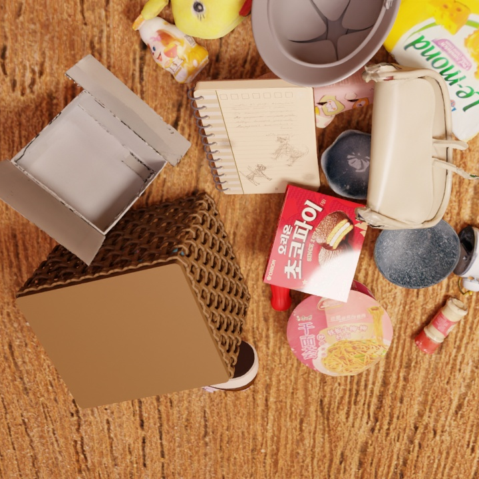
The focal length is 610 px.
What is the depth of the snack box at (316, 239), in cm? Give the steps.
Edge pixels: (315, 191), (284, 309)
True span parallel to the image plane: about 19.0 cm
Apparent span = sqrt((315 - 284)^2 + (309 - 191)^2) = 122 px
Distance from the camera = focal length * true span / apparent span = 610 * 19.0 / 122 = 95.0 cm
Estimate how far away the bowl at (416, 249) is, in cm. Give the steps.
Edge pixels: (374, 253), (460, 253)
True span parallel to the image plane: about 14.0 cm
Apparent span = 460 - 374 = 86 px
Distance from the camera = focal length * true span / apparent span = 610 * 14.0 / 86 = 99.3 cm
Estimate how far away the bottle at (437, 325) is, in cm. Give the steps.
Edge pixels: (461, 301), (420, 349)
True span parallel to the image plane: about 11.2 cm
Apparent span = sqrt((461 - 420)^2 + (349 - 301)^2) = 63 px
Distance from the camera = focal length * true span / apparent span = 610 * 11.2 / 63 = 108.4 cm
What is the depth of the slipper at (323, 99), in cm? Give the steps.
Edge pixels: (258, 77), (362, 72)
True span parallel to the image plane: about 15.1 cm
Apparent span = sqrt((362 - 258)^2 + (77 - 72)^2) = 104 px
Distance from the camera = focal length * true span / apparent span = 610 * 15.1 / 104 = 88.6 cm
